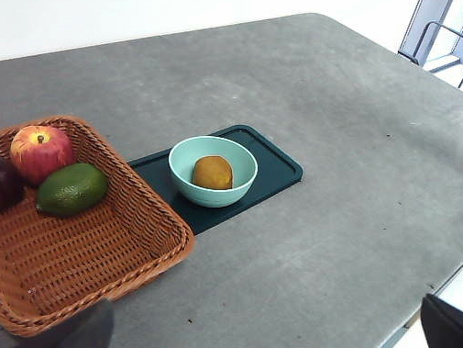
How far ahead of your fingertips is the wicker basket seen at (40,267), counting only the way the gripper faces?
About 298 mm.
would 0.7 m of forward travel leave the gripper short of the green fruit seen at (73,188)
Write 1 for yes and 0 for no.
0
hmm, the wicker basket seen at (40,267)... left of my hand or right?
Left.
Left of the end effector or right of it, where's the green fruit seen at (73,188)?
Left.
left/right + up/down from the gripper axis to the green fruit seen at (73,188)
227 mm left, 77 mm down.
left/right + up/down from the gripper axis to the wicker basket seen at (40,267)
249 mm left, 149 mm down.
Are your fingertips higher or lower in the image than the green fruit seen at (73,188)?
Lower.
